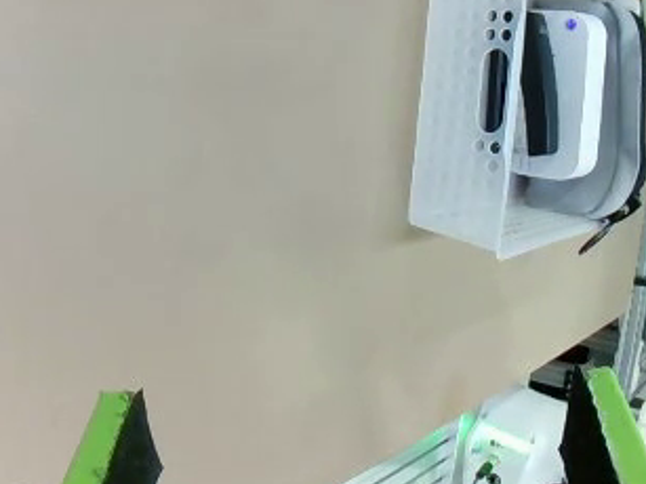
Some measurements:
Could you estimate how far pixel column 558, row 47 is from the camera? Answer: 58.9 centimetres
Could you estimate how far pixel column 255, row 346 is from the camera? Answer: 41.9 centimetres
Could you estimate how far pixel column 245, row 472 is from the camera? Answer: 43.3 centimetres
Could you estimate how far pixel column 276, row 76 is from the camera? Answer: 39.1 centimetres
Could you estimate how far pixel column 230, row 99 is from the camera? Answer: 36.7 centimetres
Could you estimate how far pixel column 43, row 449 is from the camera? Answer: 31.4 centimetres
